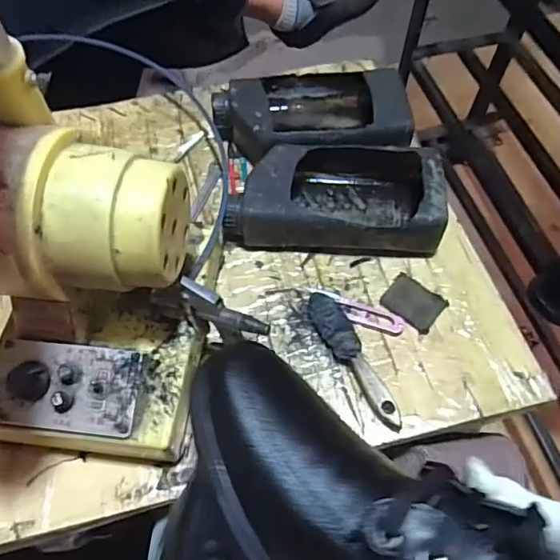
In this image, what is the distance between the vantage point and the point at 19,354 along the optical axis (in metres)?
0.397

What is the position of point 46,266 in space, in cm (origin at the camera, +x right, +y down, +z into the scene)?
(-15.5, -0.9, 33.2)

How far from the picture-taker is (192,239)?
0.482m

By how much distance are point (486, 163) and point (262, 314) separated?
2.703 feet

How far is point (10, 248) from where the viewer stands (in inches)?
12.34

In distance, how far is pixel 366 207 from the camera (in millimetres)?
563

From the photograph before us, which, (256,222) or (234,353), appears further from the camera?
(256,222)

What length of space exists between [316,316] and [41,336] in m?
0.243

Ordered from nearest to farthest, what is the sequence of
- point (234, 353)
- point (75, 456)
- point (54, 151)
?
point (234, 353), point (54, 151), point (75, 456)

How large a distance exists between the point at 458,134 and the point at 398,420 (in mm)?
886

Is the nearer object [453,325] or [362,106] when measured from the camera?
[453,325]

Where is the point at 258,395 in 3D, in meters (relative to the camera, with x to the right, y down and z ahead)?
(-0.011, 0.060, 0.260)

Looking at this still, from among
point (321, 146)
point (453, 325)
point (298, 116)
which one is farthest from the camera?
point (298, 116)

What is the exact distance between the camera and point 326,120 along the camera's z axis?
0.639 meters

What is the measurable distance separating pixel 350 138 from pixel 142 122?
0.891ft

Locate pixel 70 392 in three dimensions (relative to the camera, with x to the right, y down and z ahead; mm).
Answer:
(-162, 87, 389)

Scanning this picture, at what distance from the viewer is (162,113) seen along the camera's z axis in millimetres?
649

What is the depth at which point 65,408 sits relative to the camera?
15.19 inches

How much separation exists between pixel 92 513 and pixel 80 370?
0.122 m

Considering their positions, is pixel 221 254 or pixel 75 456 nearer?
pixel 75 456

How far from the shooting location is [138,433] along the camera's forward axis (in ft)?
1.277

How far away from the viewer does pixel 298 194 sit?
57.7 centimetres

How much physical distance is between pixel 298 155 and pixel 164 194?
0.236 meters
